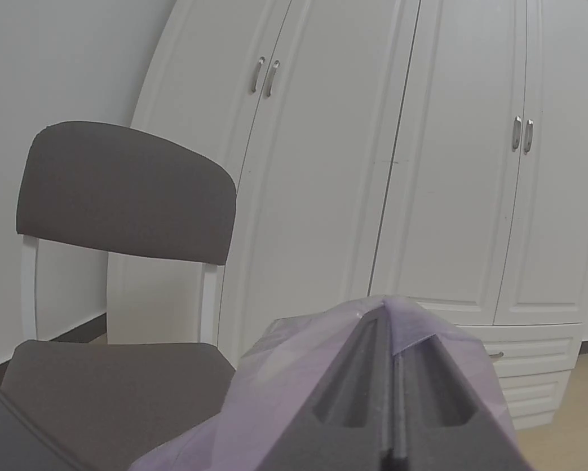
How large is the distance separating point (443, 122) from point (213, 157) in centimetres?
65.9

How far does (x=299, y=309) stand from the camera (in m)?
0.830

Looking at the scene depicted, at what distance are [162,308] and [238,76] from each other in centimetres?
71.1

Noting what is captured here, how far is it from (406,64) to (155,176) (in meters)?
0.695

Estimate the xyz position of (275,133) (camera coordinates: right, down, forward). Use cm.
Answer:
(-5.7, -27.1, 77.9)

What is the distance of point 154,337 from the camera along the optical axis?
0.927m

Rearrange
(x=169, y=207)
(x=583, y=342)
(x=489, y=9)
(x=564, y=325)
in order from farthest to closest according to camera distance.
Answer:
(x=583, y=342) → (x=564, y=325) → (x=489, y=9) → (x=169, y=207)

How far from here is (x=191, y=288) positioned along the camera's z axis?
0.879 metres

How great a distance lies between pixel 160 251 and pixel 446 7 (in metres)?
1.004

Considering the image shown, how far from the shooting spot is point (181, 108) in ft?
2.677

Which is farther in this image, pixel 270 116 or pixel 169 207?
pixel 270 116

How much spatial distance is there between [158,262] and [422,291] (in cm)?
75.7

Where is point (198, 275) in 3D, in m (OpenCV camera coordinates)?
(-0.270, 0.116, 0.865)

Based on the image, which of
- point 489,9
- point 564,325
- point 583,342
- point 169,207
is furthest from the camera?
point 583,342

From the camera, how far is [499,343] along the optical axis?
0.754m

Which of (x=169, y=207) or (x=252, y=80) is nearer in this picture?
(x=169, y=207)

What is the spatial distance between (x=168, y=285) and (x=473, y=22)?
4.055ft

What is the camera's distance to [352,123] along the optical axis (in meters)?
0.741

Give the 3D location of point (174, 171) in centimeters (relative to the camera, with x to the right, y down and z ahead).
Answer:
(-22.0, -10.5, 53.0)

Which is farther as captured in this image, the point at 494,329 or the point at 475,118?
the point at 494,329

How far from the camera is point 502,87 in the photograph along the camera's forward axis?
0.645 meters

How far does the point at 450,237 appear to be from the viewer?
740 millimetres

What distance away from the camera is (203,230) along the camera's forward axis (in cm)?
57.5
